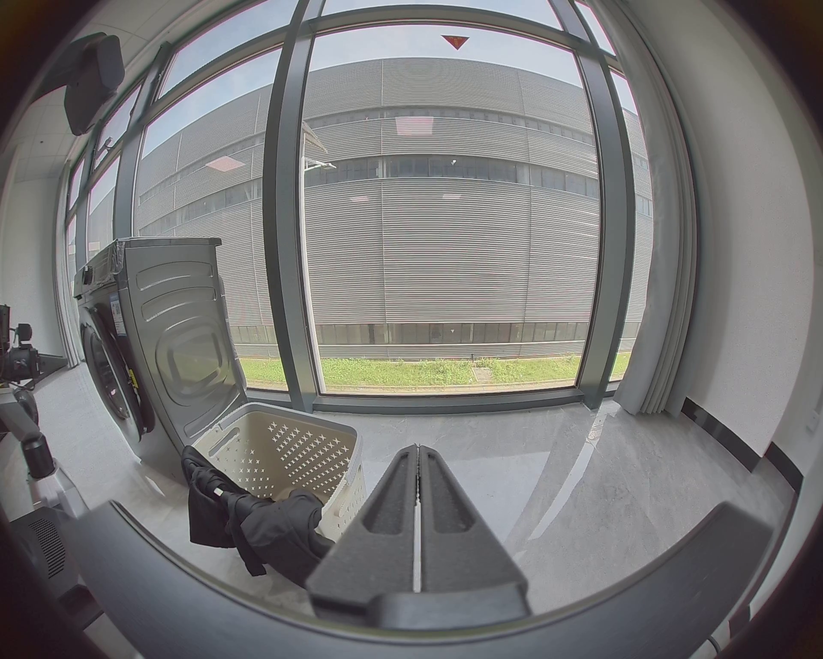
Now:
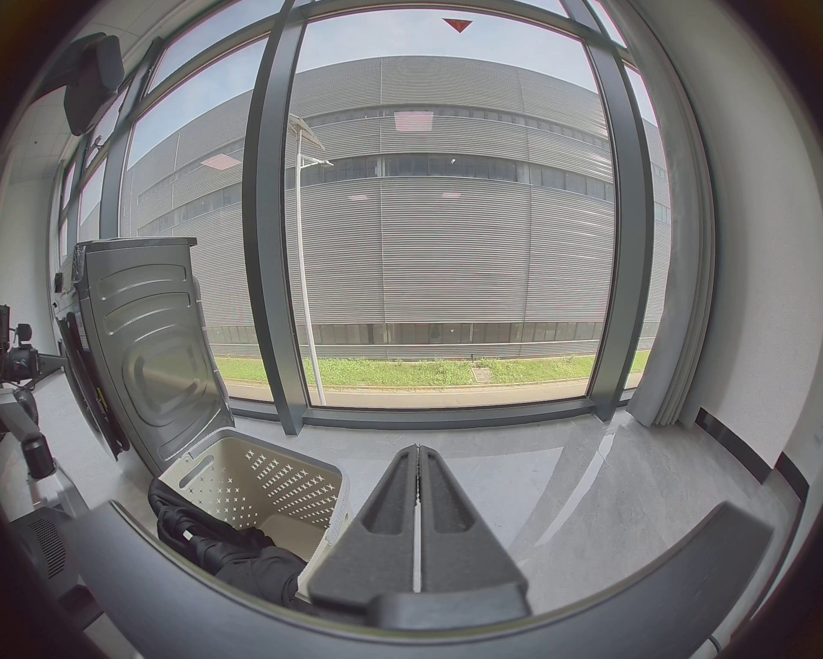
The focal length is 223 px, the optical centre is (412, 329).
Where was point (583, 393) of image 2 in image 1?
[572, 383]
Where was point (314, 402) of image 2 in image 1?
[323, 391]
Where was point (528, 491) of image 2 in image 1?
[518, 467]
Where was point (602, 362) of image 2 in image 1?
[588, 356]
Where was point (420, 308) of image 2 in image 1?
[421, 303]
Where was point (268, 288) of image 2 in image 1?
[286, 285]
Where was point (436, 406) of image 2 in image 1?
[435, 393]
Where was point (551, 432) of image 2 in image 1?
[540, 418]
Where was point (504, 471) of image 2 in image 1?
[496, 450]
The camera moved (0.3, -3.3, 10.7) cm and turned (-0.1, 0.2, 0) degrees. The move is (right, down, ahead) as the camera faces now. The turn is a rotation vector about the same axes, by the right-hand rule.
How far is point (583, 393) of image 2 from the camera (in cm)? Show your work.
In image 1: (572, 383)
Lens distortion: too large to triangulate
Estimated depth ≈ 98.0 cm
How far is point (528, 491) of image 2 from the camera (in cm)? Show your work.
In image 1: (518, 467)
Lens distortion: too large to triangulate
Estimated depth ≈ 58.4 cm
